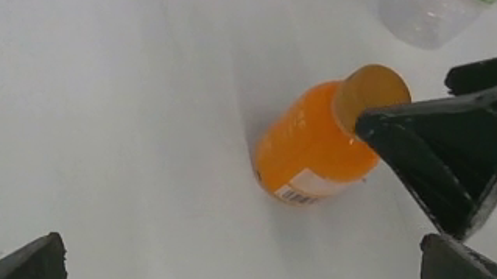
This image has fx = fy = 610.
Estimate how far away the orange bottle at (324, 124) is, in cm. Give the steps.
Actual size ≈ 6.1 cm
Edge pixels: (299, 99), (370, 171)
Size in pixels = √((370 − 299)² + (171 − 99)²) = 101 px
Distance from the camera = focal length × actual size / size in pixels = 610 × 6.1 / 101 = 36.8 cm
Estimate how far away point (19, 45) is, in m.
0.396
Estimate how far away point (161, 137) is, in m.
0.410
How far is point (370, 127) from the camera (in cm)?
29.6
